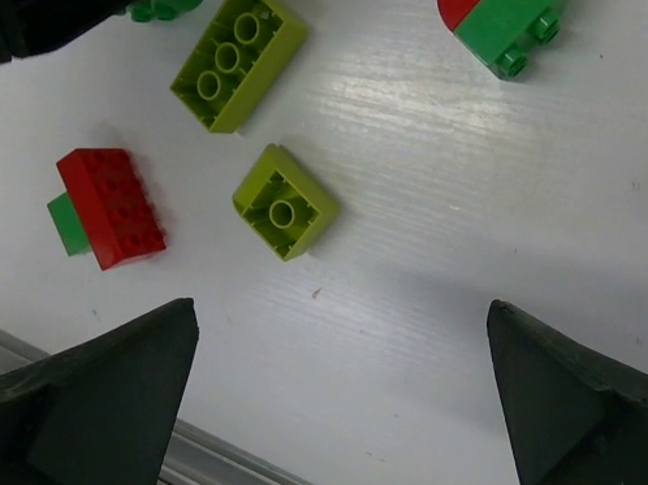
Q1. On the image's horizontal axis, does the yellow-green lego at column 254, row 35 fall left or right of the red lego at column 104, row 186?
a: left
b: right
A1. b

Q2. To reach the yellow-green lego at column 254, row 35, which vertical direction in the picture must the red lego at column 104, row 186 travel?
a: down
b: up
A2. b

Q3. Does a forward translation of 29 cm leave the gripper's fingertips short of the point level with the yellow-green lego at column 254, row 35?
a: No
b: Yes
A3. a

